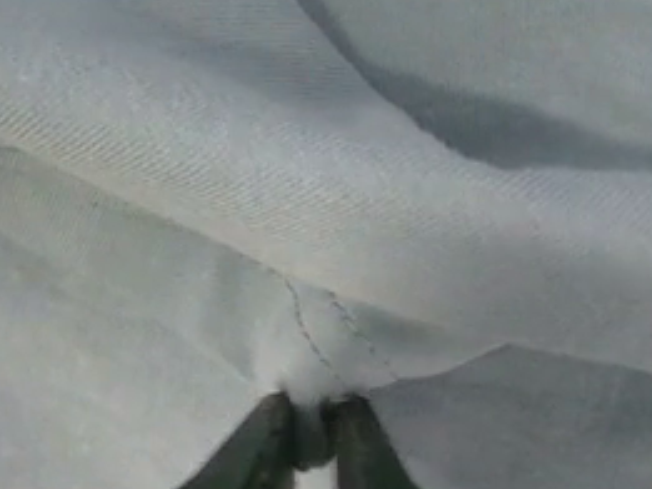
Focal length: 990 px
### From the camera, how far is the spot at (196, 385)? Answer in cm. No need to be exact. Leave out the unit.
17

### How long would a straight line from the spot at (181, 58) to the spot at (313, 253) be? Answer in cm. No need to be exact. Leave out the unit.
3

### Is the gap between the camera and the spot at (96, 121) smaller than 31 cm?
Yes

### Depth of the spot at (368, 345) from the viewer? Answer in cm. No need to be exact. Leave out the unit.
15

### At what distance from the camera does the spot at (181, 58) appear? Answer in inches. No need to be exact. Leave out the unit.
5

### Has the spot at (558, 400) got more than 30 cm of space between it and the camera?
No

